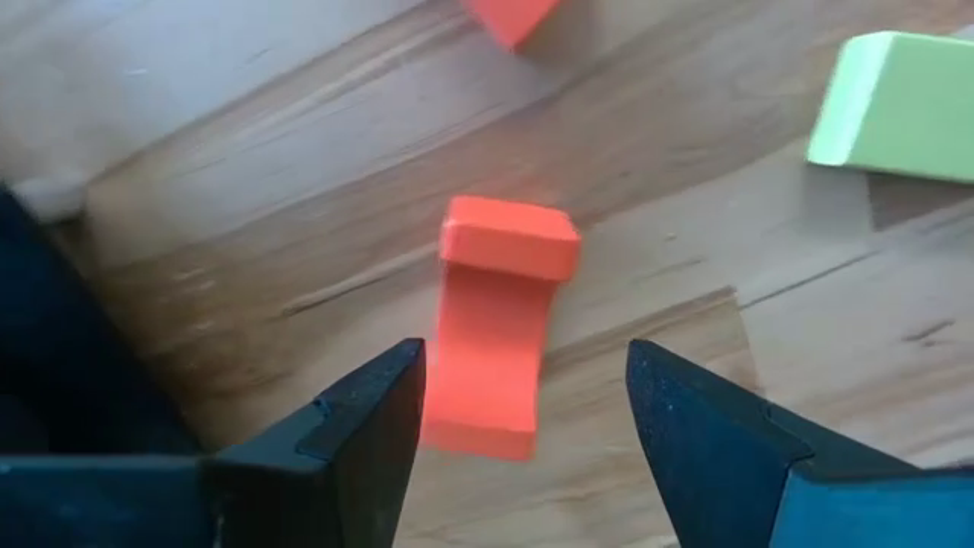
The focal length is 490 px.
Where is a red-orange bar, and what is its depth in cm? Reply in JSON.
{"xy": [495, 329], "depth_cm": 12.8}
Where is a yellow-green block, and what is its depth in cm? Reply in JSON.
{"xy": [900, 104], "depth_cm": 11.1}
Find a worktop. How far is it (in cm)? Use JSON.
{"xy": [229, 198], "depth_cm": 13.2}
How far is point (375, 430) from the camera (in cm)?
6.9
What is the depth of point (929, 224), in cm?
13.3
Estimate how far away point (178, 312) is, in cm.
14.4
